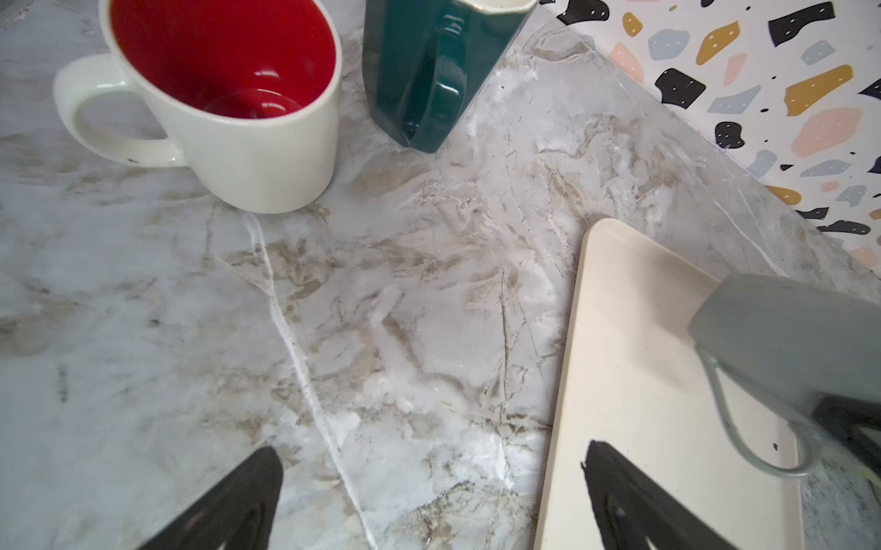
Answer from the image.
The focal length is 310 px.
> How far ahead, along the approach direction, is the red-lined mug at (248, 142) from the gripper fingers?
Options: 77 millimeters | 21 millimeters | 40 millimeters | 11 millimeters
77 millimeters
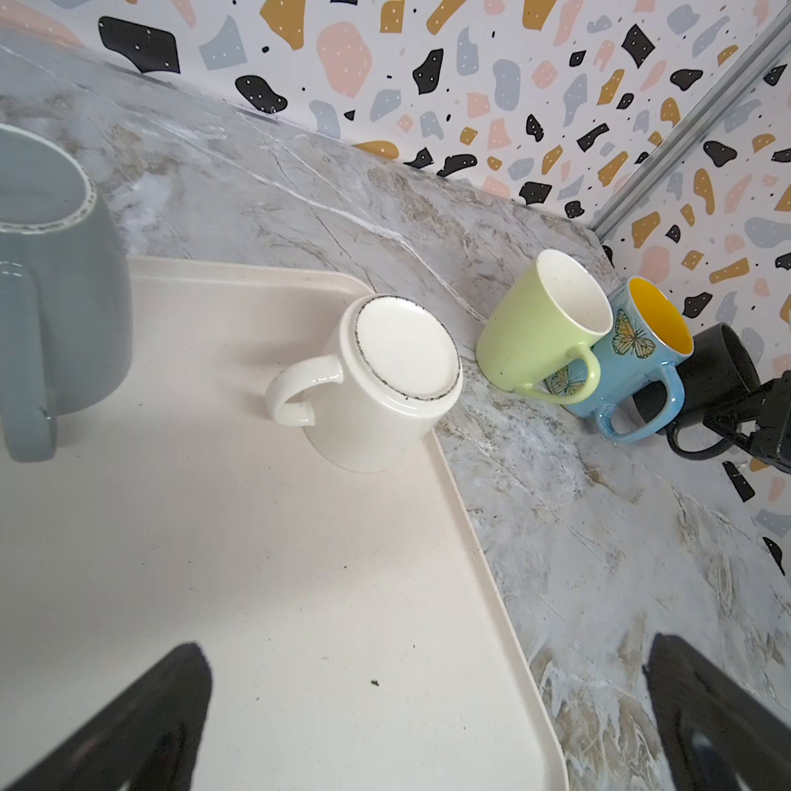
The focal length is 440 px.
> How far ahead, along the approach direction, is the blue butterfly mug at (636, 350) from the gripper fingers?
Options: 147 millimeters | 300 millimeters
300 millimeters
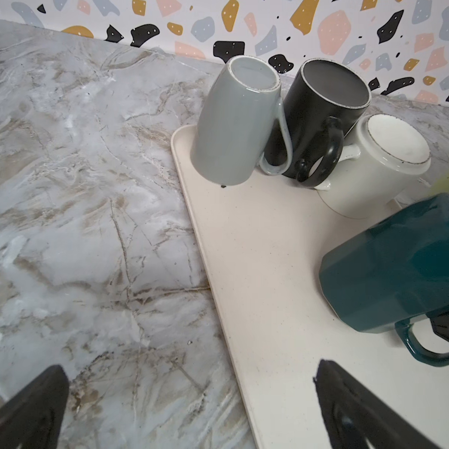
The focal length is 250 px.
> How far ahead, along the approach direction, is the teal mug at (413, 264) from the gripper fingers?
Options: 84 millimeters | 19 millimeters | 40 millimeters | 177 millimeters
84 millimeters
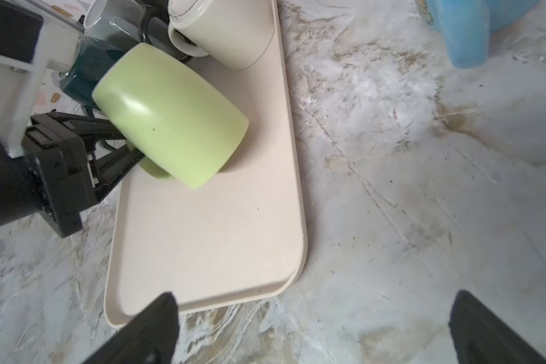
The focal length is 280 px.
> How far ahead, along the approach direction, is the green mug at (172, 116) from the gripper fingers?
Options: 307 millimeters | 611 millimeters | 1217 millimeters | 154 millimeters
154 millimeters
